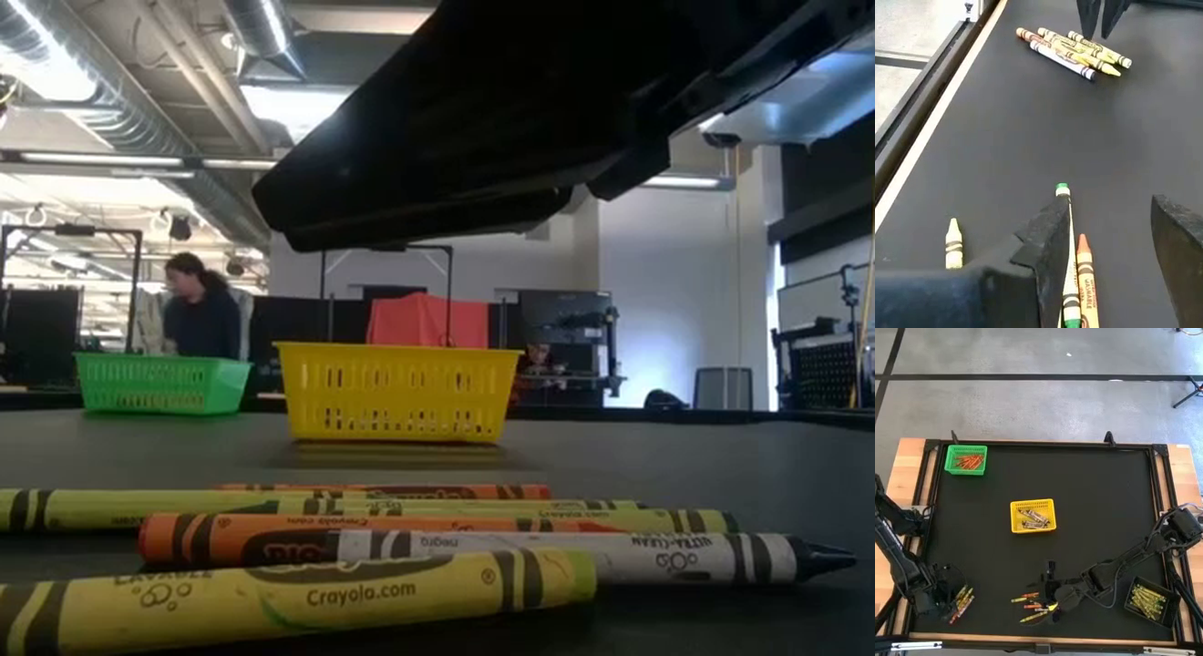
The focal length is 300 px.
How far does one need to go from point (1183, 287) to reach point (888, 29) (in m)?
2.225

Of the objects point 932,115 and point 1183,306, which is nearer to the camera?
point 1183,306

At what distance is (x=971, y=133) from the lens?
0.775ft

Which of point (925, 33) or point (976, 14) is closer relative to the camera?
point (976, 14)

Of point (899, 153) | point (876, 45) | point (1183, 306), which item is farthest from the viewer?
point (876, 45)

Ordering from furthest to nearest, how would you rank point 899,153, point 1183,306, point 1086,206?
point 899,153
point 1086,206
point 1183,306

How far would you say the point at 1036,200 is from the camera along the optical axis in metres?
0.195

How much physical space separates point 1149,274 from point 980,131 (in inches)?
6.20

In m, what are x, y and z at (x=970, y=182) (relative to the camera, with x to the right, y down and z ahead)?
(-0.045, 0.012, 0.207)

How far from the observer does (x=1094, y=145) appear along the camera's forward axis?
8.78 inches

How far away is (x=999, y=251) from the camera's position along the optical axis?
0.228 feet

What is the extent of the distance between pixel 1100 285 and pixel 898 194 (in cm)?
13.9

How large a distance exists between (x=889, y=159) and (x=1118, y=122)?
0.172m

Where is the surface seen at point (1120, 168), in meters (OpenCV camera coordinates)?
(0.059, 0.004, 0.208)

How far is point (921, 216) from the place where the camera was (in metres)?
0.193

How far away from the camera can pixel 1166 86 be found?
10.47 inches

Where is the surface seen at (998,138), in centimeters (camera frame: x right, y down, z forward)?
(-3.0, -2.0, 23.2)

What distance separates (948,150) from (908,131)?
1.56 inches

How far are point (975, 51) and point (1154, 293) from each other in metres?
0.272

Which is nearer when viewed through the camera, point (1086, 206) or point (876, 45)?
point (1086, 206)

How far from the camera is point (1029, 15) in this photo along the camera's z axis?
35.6 cm

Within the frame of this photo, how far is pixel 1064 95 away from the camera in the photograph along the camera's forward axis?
0.261 metres

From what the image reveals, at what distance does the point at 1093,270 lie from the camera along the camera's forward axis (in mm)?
158
